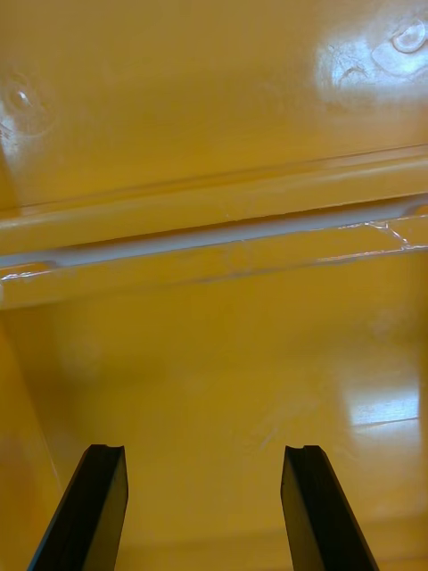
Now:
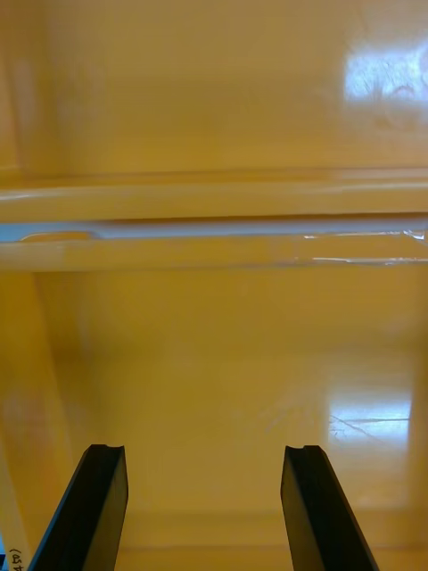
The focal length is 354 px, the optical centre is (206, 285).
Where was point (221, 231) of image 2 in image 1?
[169, 245]
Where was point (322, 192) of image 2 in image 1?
[269, 189]
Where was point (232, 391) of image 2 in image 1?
[223, 409]
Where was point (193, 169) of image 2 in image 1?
[147, 183]
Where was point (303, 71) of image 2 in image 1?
[245, 68]
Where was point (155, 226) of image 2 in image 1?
[100, 248]
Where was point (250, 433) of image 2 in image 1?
[249, 451]
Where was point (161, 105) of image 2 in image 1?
[105, 123]
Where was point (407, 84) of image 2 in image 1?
[356, 65]
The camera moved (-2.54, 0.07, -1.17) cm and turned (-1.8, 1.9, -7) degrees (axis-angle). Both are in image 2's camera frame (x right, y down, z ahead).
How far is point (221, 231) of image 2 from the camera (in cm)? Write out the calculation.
In image 1: (169, 245)
Lens distortion: small
Without the rotation = (169, 245) rotated by (1.8, -1.9, 7) degrees = (163, 229)
Parallax in x = 163 - 221 = -58 px
Pixels from centre = 163 - 206 = -43 px
Depth = (focal length * move right - pixels from centre * move ahead) / parallax = (354 * (-2.54) - (-43) * (-1.17)) / (-58) = (-899.16 - 50.31) / (-58) = -949.47 / (-58) = 16.4 cm
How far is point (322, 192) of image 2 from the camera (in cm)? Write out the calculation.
In image 1: (269, 189)
Lens distortion: small
Without the rotation = (269, 189) rotated by (1.8, -1.9, 7) degrees = (269, 185)
Parallax in x = 269 - 322 = -53 px
Pixels from centre = 269 - 206 = 63 px
Depth = (focal length * move right - pixels from centre * move ahead) / parallax = (354 * (-2.54) - 63 * (-1.17)) / (-53) = (-899.16 - (-73.71)) / (-53) = -825.45 / (-53) = 15.6 cm
